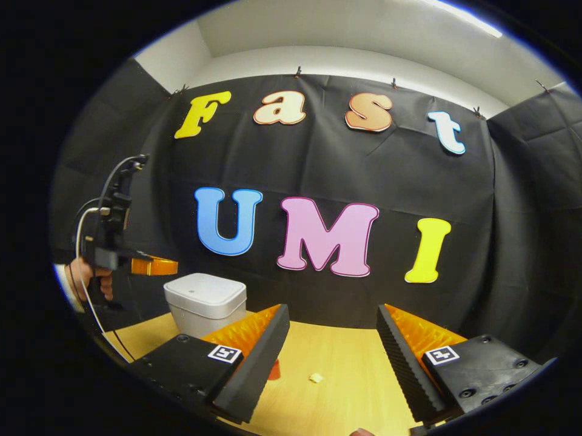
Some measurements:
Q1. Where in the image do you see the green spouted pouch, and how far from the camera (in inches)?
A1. This photo doesn't show any green spouted pouch.

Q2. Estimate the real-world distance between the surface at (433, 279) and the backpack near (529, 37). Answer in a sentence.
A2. There isn't a backpack in this view.

